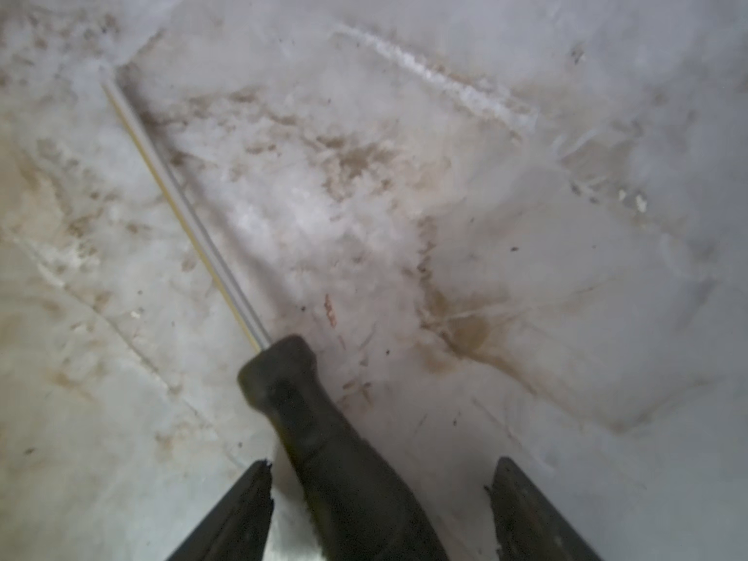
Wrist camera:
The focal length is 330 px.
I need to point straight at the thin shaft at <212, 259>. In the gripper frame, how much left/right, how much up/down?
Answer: left: 0.052m, then up: 0.049m
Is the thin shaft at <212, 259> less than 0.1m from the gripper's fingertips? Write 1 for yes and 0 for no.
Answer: 1
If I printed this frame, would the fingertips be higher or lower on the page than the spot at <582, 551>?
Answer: higher
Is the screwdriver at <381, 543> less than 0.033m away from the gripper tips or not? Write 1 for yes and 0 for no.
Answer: 1
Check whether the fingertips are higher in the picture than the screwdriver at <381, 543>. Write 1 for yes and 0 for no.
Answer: 1
